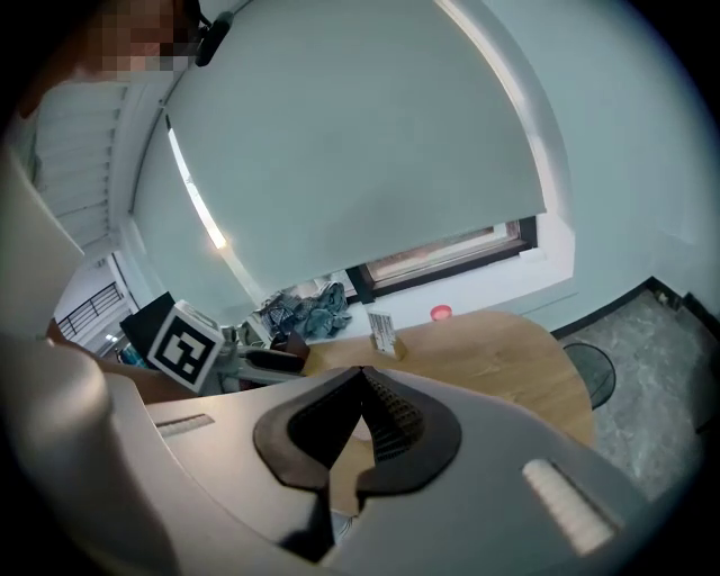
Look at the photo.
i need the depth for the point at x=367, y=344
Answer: 565 mm
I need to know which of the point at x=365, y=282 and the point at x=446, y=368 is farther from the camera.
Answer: The point at x=365, y=282
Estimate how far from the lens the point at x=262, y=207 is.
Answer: 776 mm
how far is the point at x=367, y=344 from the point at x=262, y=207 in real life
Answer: 844 mm
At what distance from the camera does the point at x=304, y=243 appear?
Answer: 825 mm
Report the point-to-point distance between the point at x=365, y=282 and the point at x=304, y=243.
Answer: 372 mm
